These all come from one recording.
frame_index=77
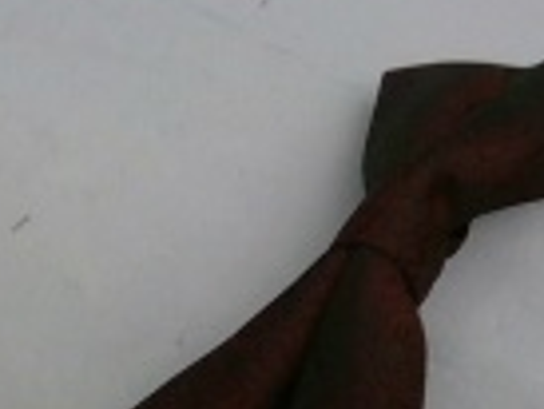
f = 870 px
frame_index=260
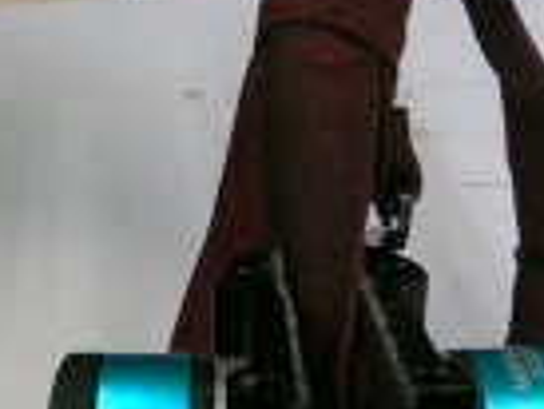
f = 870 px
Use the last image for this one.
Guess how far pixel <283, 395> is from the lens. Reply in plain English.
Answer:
Roughly 7.7 centimetres.
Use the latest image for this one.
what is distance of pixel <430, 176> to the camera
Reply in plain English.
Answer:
Estimated at 36.4 centimetres.
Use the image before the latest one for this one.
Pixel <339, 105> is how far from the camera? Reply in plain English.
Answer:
It's roughly 20.3 centimetres from the lens.
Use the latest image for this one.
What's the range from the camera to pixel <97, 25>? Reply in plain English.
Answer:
It's about 48.0 centimetres away.
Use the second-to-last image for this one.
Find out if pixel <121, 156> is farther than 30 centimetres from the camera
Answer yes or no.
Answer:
no
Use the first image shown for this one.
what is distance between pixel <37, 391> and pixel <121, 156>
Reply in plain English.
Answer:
Close to 5.8 centimetres.
